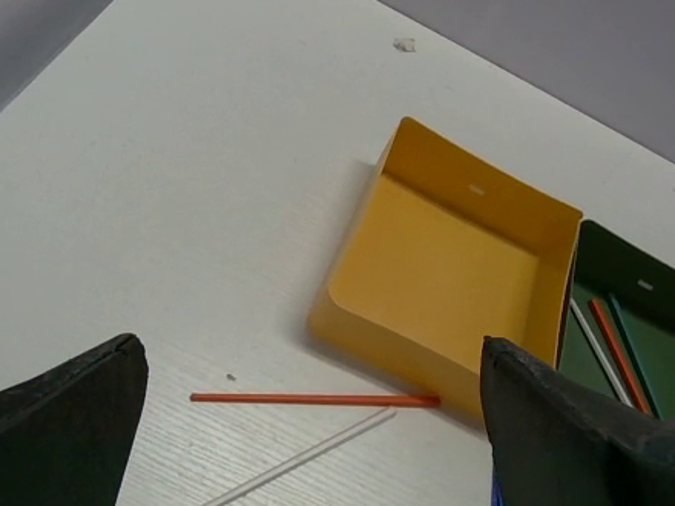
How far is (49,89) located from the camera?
497 millimetres

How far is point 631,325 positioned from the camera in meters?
0.574

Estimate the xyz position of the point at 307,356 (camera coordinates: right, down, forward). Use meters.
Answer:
(-0.022, 0.078, 0.449)

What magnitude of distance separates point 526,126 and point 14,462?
67.1 cm

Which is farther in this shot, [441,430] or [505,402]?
[441,430]

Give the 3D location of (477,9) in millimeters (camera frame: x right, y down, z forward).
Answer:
(156, -270, 681)

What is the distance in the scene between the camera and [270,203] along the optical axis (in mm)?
511

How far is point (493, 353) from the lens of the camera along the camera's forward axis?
13.6cm

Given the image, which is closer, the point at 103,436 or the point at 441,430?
the point at 103,436

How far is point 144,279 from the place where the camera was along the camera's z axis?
439mm

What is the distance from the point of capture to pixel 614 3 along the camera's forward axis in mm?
630

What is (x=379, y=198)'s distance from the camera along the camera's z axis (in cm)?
55.0

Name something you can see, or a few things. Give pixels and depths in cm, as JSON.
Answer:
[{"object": "white chopstick", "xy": [252, 483], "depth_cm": 38.9}, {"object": "red chopstick", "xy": [313, 399], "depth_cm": 43.1}]

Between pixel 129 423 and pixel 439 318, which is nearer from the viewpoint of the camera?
pixel 129 423

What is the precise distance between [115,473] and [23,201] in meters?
0.371

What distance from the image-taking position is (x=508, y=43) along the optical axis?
0.700 m

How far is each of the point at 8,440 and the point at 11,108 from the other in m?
0.465

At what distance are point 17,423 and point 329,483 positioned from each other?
1.134 ft
